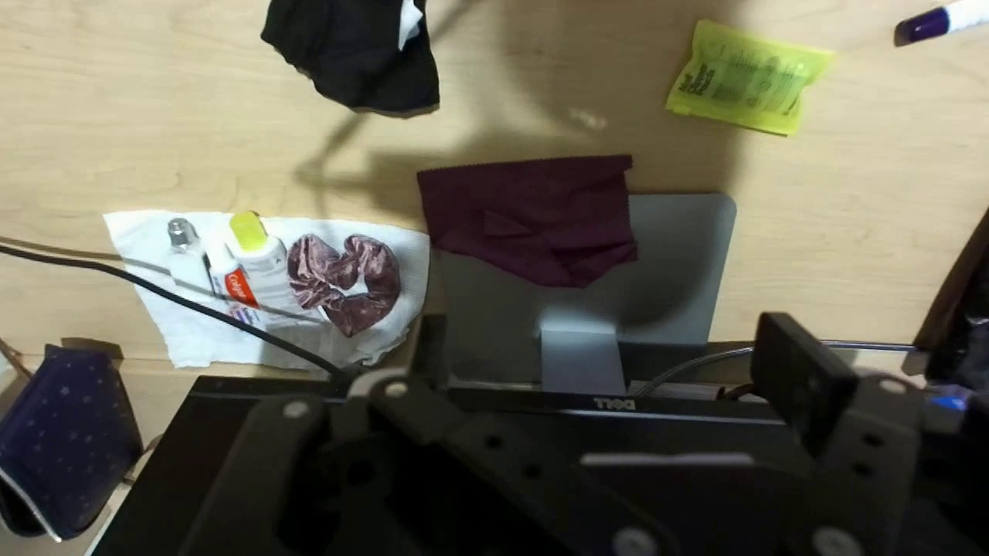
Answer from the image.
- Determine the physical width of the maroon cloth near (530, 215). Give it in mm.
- 97mm
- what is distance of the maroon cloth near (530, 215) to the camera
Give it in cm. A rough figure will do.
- 46cm
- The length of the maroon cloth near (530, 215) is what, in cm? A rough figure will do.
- 16cm
